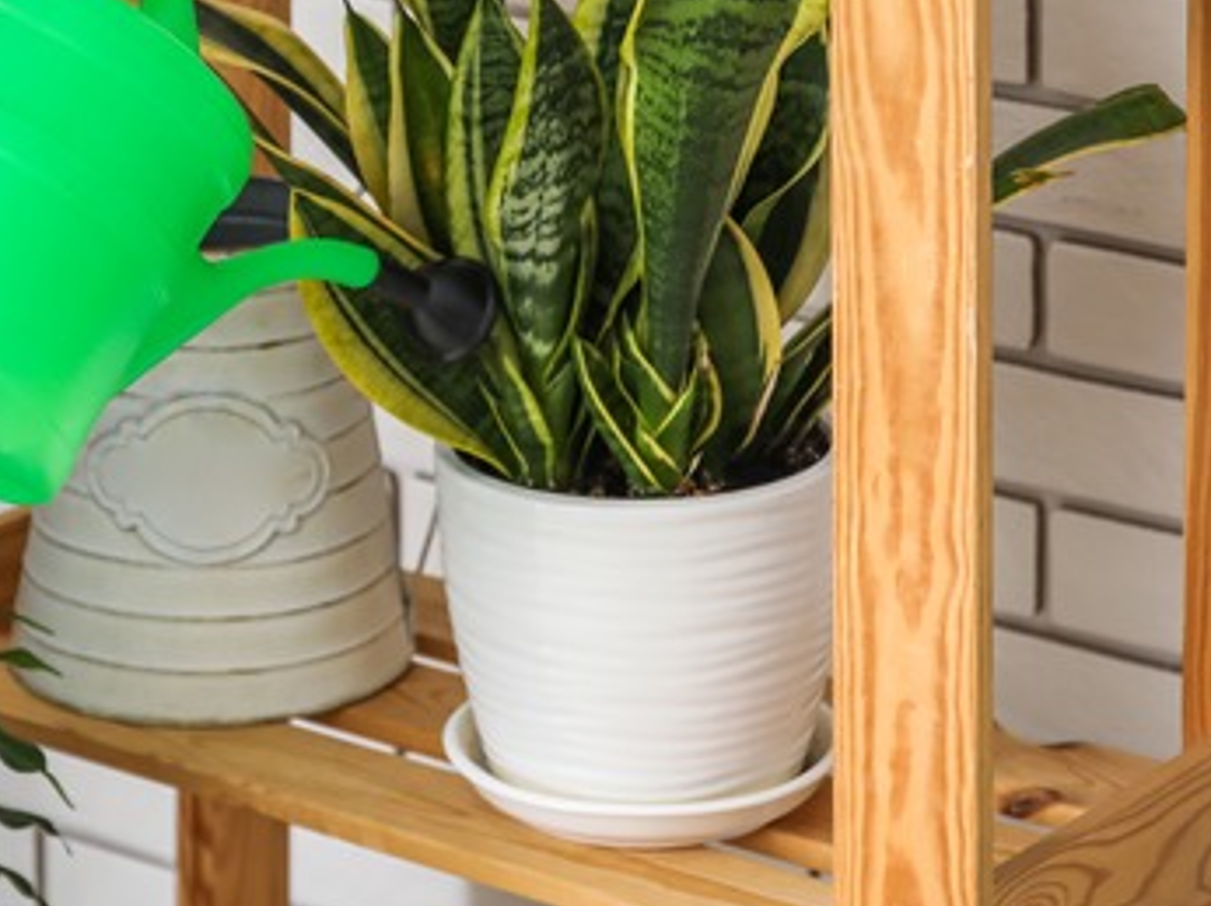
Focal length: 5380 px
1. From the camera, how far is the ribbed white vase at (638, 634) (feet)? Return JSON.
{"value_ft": 7.5}
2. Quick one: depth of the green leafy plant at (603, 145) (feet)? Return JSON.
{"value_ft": 7.4}
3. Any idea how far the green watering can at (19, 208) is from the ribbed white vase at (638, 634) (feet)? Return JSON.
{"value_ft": 1.2}
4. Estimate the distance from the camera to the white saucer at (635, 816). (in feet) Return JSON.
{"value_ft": 7.5}
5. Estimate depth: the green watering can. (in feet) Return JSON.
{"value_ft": 6.9}
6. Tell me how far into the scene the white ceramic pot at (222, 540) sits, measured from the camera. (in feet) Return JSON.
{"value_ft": 8.0}
